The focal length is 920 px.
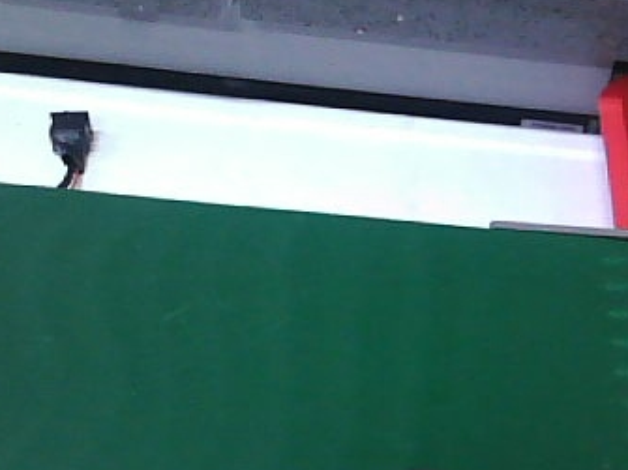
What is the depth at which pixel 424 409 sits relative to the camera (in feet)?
1.075

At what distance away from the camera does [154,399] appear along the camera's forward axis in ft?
1.084

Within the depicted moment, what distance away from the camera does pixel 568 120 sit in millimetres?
563

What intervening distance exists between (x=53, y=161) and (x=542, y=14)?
28.0cm

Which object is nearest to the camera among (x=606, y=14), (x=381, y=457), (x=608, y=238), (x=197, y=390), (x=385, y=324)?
(x=381, y=457)

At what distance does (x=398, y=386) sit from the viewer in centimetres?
33.5

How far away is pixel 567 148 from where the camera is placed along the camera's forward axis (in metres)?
0.547

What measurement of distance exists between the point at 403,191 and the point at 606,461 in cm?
23.6

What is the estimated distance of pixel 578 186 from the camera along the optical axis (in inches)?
20.58

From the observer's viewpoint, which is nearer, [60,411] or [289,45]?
[60,411]

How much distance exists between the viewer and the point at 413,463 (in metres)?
0.311

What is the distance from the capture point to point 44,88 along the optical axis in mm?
580

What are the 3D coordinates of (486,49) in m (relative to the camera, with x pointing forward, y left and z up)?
(0.525, -0.098, 0.105)

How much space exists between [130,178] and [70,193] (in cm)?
11.5

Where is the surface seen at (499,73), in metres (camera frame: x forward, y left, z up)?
(0.547, -0.110, 0.095)

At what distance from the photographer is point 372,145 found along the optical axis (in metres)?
0.547

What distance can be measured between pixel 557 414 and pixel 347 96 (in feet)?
0.982

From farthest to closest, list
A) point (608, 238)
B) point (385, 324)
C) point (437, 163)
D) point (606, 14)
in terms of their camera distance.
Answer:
point (437, 163) > point (606, 14) > point (608, 238) > point (385, 324)

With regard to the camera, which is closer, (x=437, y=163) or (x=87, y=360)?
(x=87, y=360)

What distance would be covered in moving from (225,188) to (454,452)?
24.6cm

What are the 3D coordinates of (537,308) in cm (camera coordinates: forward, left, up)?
(36.2, -8.9, -2.9)

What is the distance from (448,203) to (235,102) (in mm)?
151

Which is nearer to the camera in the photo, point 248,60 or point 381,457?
point 381,457
